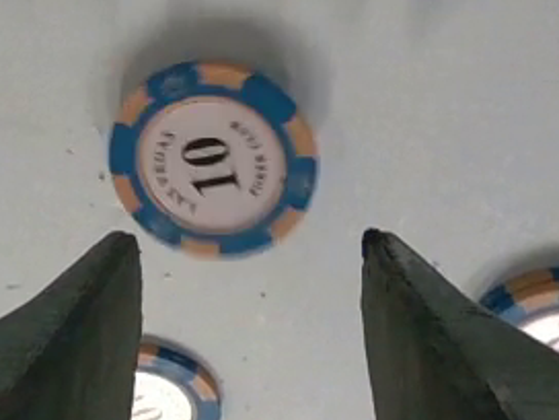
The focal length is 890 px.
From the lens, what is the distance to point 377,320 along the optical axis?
5.51 inches

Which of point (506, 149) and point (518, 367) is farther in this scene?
point (506, 149)

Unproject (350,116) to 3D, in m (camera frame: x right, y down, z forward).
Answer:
(0.013, -0.018, 0.171)

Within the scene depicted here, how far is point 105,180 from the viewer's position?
18.1 centimetres

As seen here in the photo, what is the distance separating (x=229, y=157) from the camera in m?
0.174

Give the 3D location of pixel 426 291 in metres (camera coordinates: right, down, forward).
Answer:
(0.019, 0.010, 0.115)

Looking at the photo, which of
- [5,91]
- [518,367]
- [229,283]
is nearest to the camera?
[518,367]

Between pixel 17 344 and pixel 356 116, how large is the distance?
93mm

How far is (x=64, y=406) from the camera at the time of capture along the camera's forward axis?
9.2 cm

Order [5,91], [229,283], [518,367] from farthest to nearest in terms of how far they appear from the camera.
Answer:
[229,283] > [5,91] > [518,367]

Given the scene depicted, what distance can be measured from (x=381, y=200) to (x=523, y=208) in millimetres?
29

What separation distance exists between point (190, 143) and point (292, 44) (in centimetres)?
2.9

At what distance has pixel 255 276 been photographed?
0.642 ft

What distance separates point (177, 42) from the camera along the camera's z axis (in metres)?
0.162

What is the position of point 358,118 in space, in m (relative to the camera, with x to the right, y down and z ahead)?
(0.015, -0.018, 0.171)

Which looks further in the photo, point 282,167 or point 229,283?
point 229,283

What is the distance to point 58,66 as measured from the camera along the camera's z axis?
0.541 ft

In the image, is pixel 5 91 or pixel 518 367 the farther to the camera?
pixel 5 91

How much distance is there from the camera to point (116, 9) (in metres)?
0.158

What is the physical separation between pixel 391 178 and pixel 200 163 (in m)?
0.039

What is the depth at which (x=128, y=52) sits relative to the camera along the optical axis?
16.3cm

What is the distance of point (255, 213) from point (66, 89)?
45 mm

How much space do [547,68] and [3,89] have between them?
0.338ft
